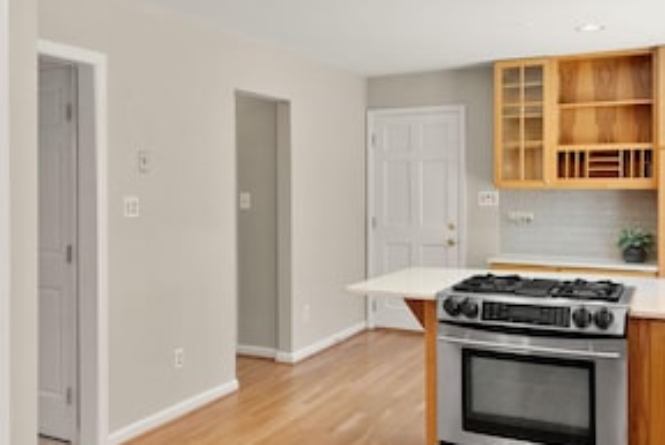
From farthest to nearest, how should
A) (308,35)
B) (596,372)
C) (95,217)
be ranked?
(308,35) → (95,217) → (596,372)

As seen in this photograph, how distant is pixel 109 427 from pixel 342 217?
9.81ft

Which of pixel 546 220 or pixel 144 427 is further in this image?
pixel 546 220

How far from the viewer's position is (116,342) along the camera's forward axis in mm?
3879

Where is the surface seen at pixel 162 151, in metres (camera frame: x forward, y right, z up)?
(4.18, -0.98, 0.42)

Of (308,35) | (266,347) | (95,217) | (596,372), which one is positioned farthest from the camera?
(266,347)

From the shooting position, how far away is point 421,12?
418 centimetres

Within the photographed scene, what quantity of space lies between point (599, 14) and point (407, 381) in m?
2.66

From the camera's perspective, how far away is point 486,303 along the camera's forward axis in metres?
3.17

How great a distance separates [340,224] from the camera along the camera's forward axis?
6268 mm

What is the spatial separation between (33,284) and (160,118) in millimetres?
1721

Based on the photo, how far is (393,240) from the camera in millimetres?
6637

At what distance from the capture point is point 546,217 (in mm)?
6084

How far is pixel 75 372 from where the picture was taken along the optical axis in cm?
383

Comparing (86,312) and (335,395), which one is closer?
(86,312)

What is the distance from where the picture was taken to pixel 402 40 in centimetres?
498

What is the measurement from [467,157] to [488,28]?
1820 millimetres

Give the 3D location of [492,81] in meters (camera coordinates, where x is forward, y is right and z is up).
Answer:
(6.16, 1.33, 1.18)

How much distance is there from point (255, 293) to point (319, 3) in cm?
265

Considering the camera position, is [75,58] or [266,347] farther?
[266,347]

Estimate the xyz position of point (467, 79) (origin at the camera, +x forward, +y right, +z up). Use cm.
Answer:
(629, 114, 123)

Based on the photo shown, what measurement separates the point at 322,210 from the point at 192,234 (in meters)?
1.67

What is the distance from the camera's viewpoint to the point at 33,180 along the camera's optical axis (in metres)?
2.60
